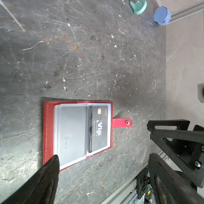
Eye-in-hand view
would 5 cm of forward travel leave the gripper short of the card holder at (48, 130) Yes
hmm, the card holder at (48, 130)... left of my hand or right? left
